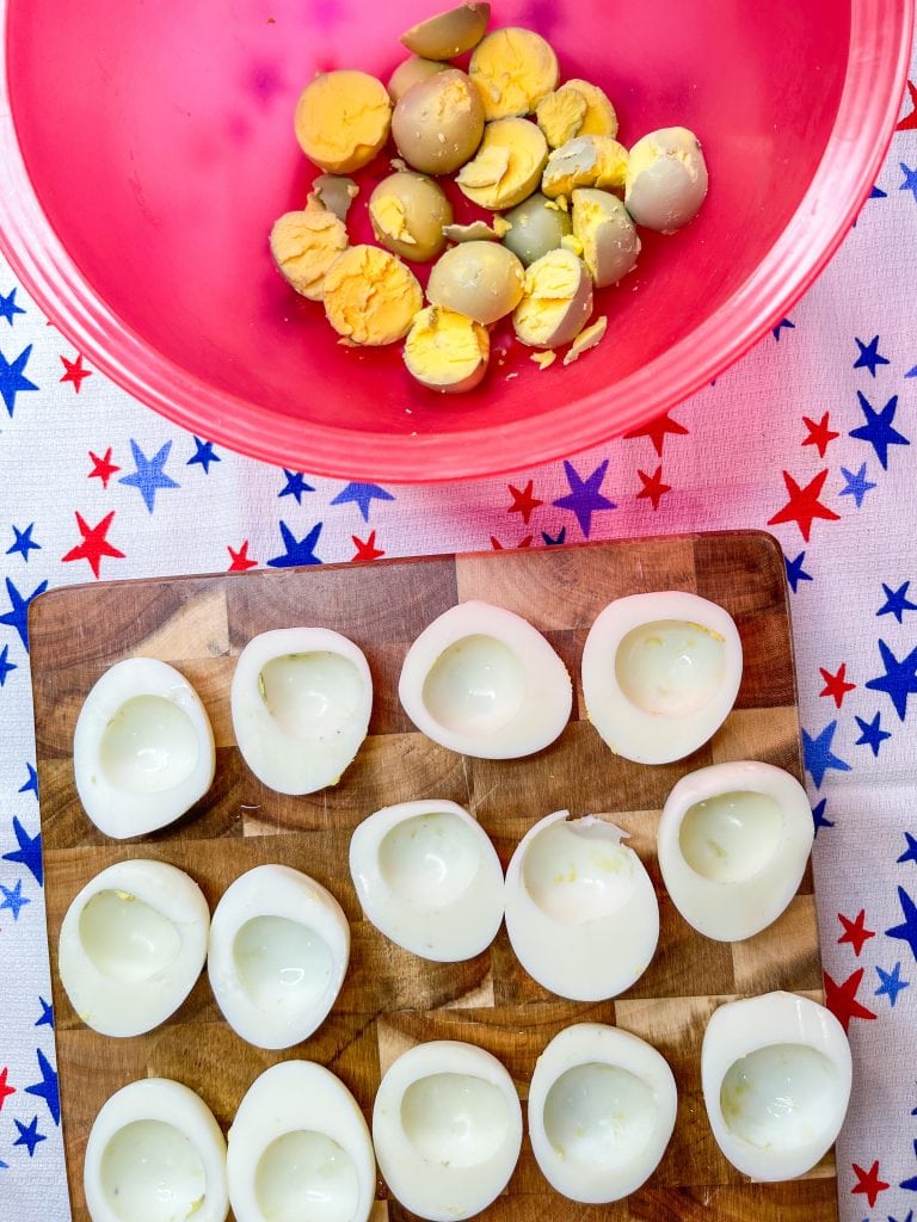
width across the cut boiled egg near <277, 956>: 4 centimeters.
the yellow yolk near <343, 119> width: 3 centimeters.
the crumbled egg yolk near <307, 247> width (real): 3 centimeters.
line length the crumbled egg yolk near <307, 247> to the yellow yolk near <343, 119>: 4 centimeters.
